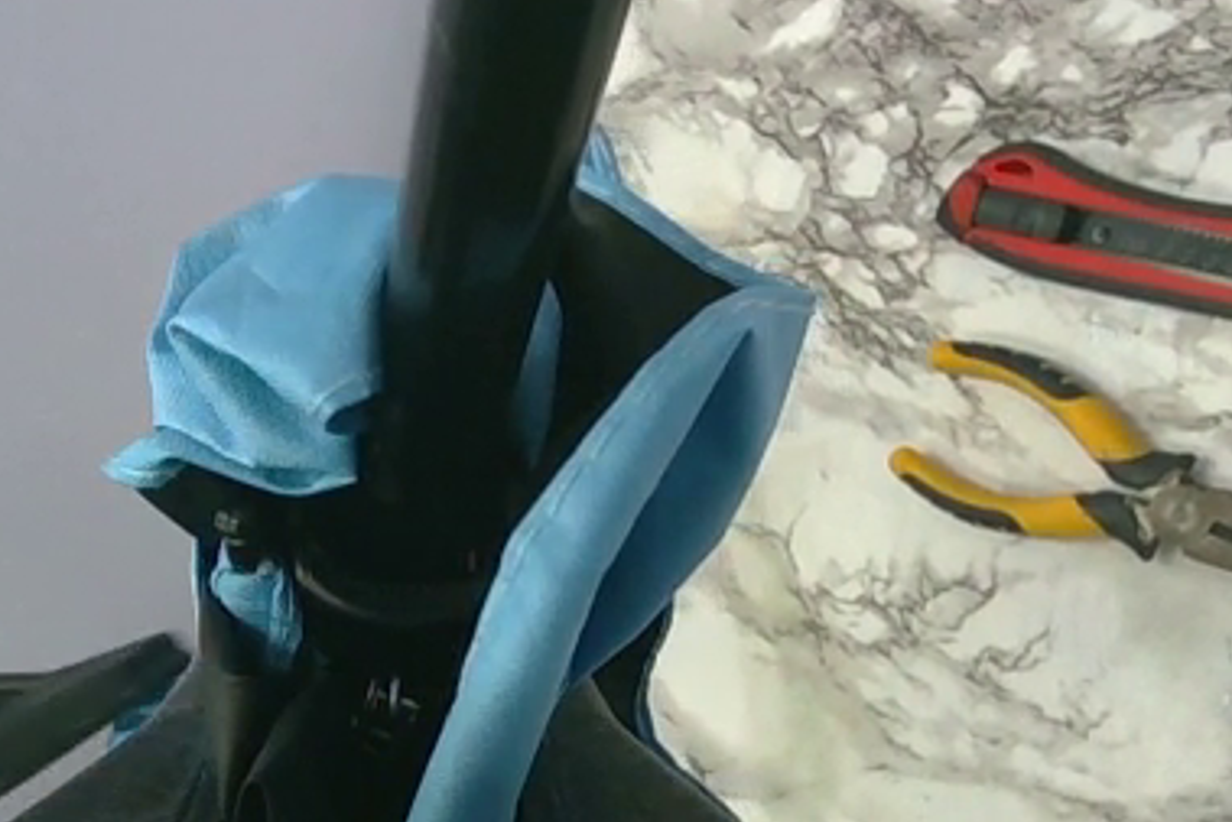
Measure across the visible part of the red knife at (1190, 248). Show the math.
True span ≈ 3.1 cm
Opposite edges: (1176, 308), (1202, 204)
Span in the image = √((1202 - 1176)² + (308 - 204)²) = 107 px
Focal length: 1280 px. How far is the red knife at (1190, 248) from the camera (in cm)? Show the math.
Distance = focal length × true span / span in the image = 1280 × 3.1 / 107 = 37.1 cm
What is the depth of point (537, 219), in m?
0.090
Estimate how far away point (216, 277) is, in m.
0.100
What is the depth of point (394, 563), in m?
0.105
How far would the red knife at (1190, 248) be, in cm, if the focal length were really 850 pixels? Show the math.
Distance = focal length × true span / span in the image = 850 × 3.1 / 107 = 24.6 cm
